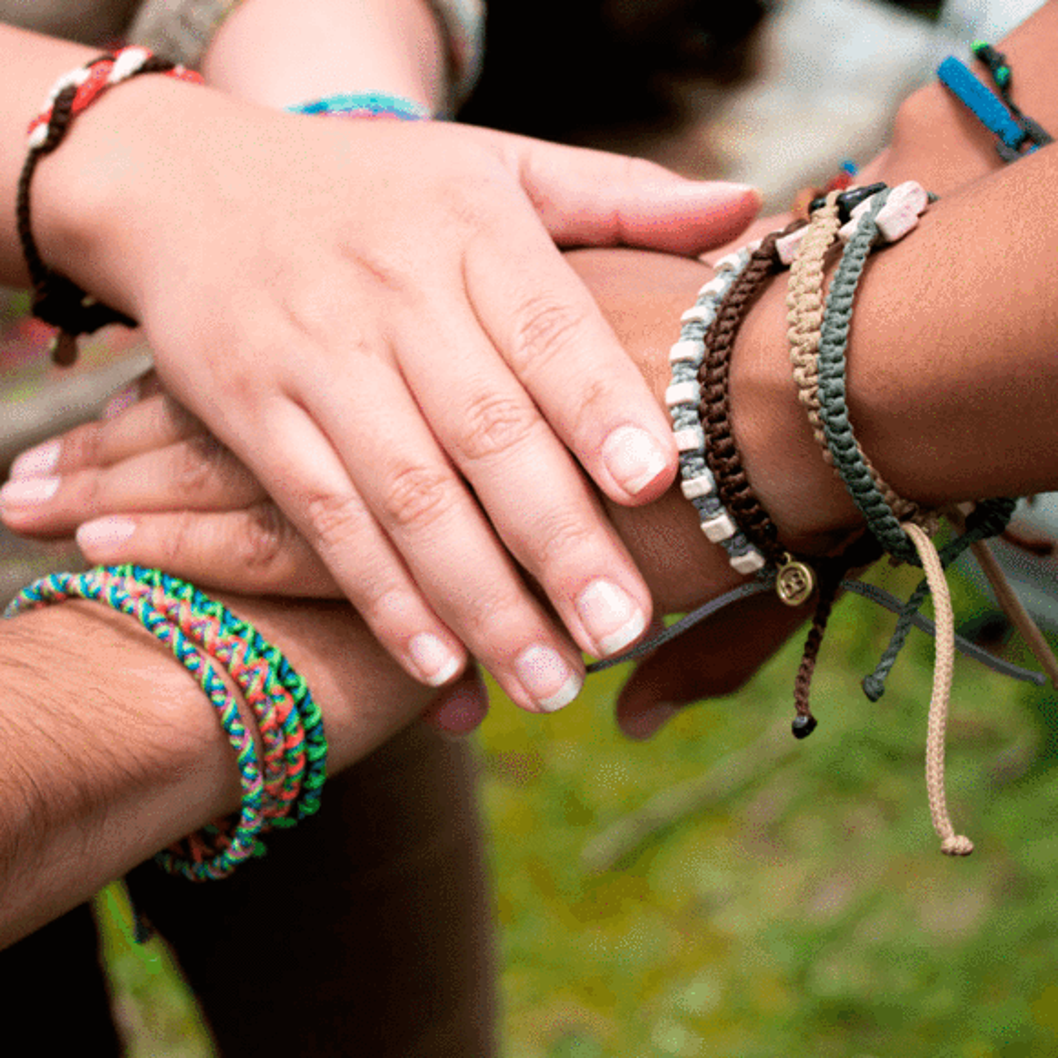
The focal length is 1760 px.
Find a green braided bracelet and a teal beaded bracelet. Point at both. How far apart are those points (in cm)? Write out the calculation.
Green braided bracelet: pixel (838, 398), depth ≈ 29.5 cm
Teal beaded bracelet: pixel (210, 686), depth ≈ 33.1 cm
Difference across the image ≈ 12.3 cm
Depth difference = 33.1 - 29.5 = 3.6 cm
Distance = √(difference across the image² + depth difference²) = √(12.3² + 3.6²) = 12.8 cm
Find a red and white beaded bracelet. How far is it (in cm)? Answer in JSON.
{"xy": [44, 143], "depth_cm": 36.6}
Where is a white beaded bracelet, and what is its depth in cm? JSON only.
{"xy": [692, 416], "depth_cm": 31.7}
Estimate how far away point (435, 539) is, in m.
0.327
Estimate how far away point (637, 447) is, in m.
0.316
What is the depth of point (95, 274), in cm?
36.8
